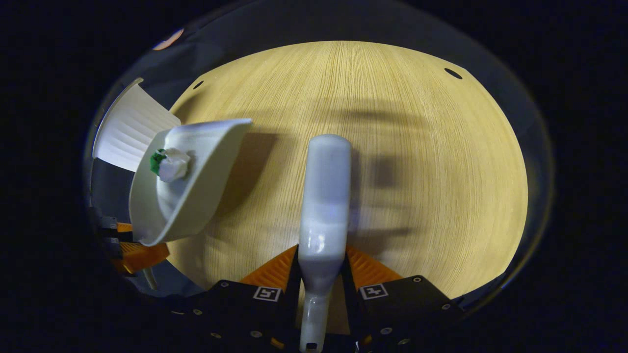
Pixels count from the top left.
Which is the more faraway one, the desktop at pixel (416, 171) or the broom at pixel (325, 196)? Answer in JSON.
Answer:
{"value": "desktop"}
Which is the more faraway one, the spot at (281, 93) or the spot at (244, 70)? Answer in JSON.
Answer:
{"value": "spot at (244, 70)"}
Which is the more faraway one, the spot at (292, 289) or the spot at (431, 244)? Answer in JSON.
Answer:
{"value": "spot at (431, 244)"}
Which is the more faraway one, the spot at (438, 200) or the spot at (312, 203)? Answer in JSON.
Answer:
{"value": "spot at (438, 200)"}
How far into the scene is the spot at (353, 142), counting from the camera, in mm? Answer in JSON.
Answer:
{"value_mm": 167}
Now find how far the broom at pixel (325, 196) is from the spot at (353, 142). Give it in mm. Answer in JSON.
Answer:
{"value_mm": 91}
Could you tell me how far apart the spot at (431, 244) and the desktop at pixel (416, 171) really are, in mm? Answer in JSON.
Answer:
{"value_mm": 92}
